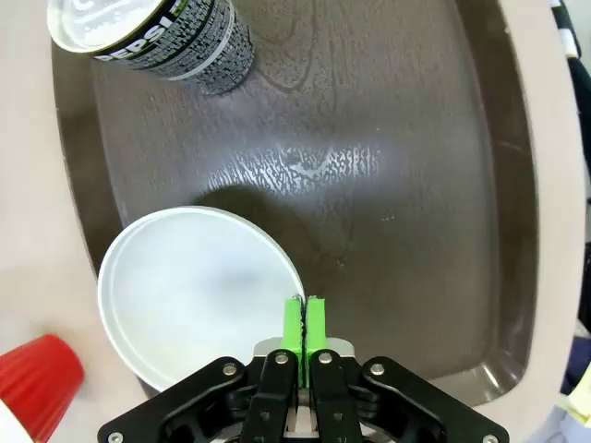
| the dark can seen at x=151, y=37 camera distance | 3 in. |
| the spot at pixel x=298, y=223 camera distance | 8 in. |
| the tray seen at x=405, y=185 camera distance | 8 in. |
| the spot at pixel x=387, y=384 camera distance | 4 in. |
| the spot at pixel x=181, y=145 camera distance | 8 in. |
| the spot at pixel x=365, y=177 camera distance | 8 in. |
